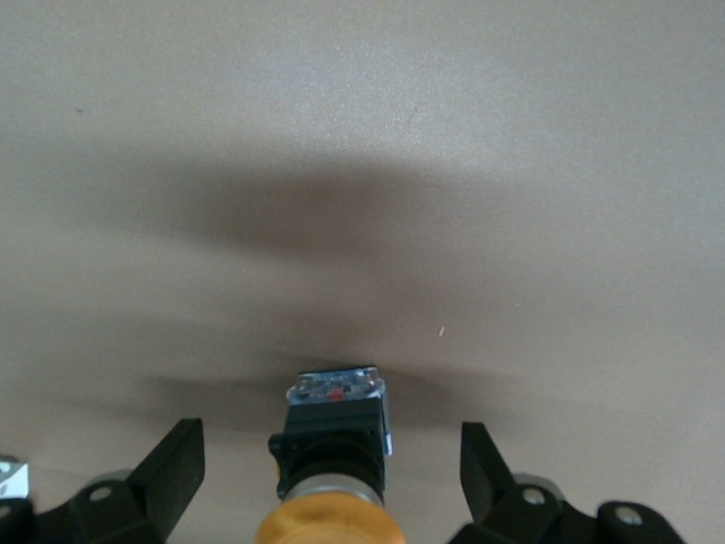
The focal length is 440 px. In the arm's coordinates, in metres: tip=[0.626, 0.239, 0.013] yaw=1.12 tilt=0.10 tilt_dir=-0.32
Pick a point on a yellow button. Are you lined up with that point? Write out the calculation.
Yellow button: pixel (332, 442)
Spot straight below the gripper: (338, 408)
Gap right in the image ≈ 0.000 m
Gap up in the image ≈ 0.016 m (measured parallel to the ground, though from here the point appears below the landing spot)
Image right, in the arm's axes = (cos(yaw), sin(yaw)) = (cos(1.12), sin(1.12)) = (0.436, 0.900)
Image up, in the arm's axes = (-sin(yaw), cos(yaw)) = (-0.900, 0.436)
Move = gap right × image right + gap up × image up = 0.000 × (0.436, 0.900) + 0.016 × (-0.900, 0.436) = (-0.014, 0.007) m
Goal = tip + move = (0.626, 0.239) + (-0.014, 0.007) = (0.612, 0.246) m
Distance to move = √((-0.014)² + 0.007²) = 0.016 m
Lined up (within 0.02 m)? 0.016 < 0.02, so yes
